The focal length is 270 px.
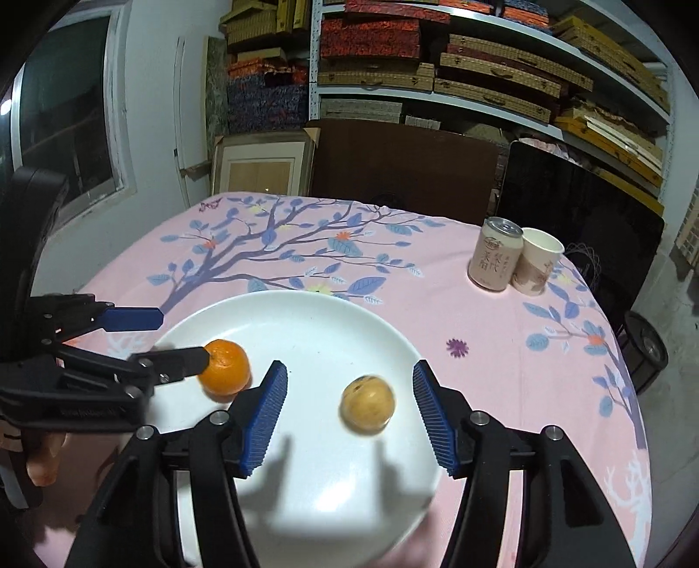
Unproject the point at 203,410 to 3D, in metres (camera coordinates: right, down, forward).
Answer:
(-0.126, 0.095, 0.190)

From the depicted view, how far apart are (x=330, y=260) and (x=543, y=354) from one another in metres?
0.308

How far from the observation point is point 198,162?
1240mm

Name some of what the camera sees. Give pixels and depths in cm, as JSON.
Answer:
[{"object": "paper cup", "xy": [536, 261], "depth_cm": 30.2}, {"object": "yellowish fruit", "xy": [368, 403], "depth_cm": 17.0}, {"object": "plate", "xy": [305, 315], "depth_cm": 26.3}, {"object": "drink can", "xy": [496, 253], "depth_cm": 31.0}]

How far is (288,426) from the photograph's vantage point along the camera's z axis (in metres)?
0.192

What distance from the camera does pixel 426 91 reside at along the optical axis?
86.5cm

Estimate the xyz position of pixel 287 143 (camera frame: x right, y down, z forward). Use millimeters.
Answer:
(-311, -750, 1131)

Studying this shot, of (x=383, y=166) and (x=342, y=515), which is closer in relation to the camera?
(x=342, y=515)

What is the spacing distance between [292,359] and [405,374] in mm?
103

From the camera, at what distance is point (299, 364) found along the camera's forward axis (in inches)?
9.33

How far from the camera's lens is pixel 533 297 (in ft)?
1.097

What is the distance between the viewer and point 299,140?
111.1 cm

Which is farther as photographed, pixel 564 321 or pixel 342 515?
pixel 564 321

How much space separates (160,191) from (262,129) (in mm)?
663

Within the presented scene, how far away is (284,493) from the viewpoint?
14.8 centimetres

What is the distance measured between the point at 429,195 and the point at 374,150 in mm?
323

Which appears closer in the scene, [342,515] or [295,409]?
[342,515]

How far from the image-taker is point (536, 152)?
766 millimetres
